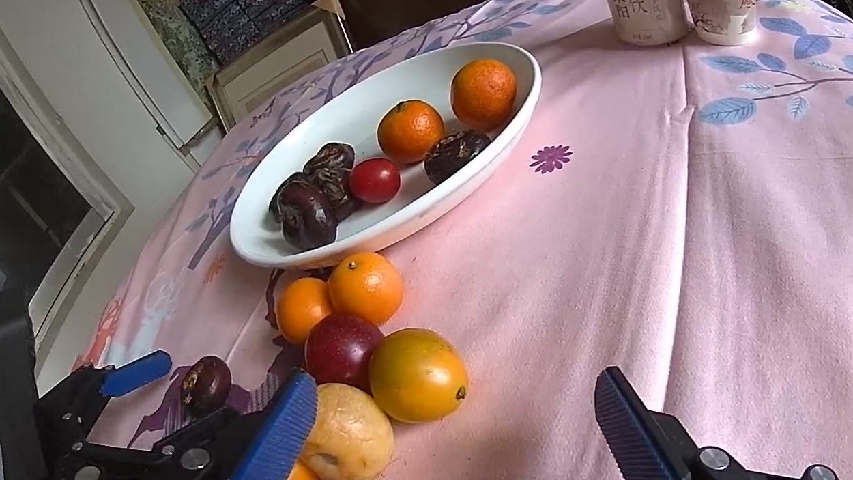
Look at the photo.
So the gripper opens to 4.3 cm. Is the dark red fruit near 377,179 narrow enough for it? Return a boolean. True
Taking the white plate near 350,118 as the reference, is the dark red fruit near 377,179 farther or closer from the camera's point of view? closer
